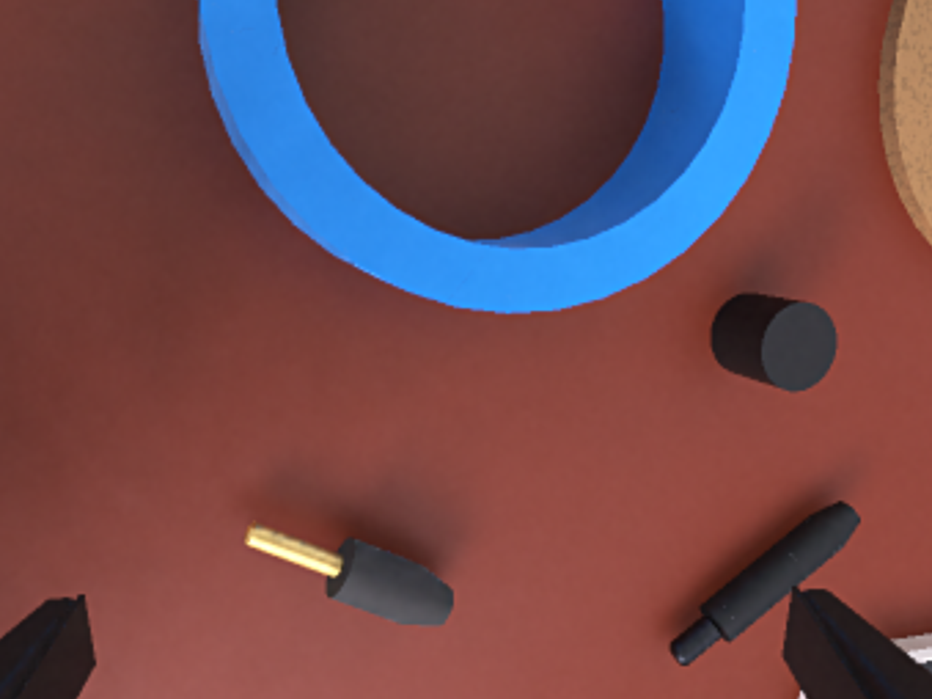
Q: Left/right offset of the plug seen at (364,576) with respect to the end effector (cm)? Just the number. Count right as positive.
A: -1.3
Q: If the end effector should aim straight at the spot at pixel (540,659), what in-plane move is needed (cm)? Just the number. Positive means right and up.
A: (2.1, -4.2)
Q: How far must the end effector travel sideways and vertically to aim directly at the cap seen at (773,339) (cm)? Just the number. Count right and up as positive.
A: (6.3, 2.4)
